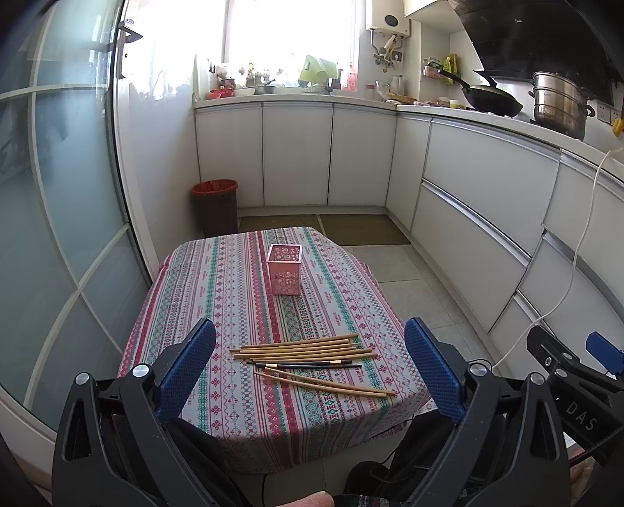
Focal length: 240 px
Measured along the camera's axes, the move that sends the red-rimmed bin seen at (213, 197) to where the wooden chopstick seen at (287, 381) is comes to 46 cm to the right, 52 cm down and 75 cm back.
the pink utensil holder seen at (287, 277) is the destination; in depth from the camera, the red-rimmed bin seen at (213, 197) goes closer
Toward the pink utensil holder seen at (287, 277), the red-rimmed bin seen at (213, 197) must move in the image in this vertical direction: down.
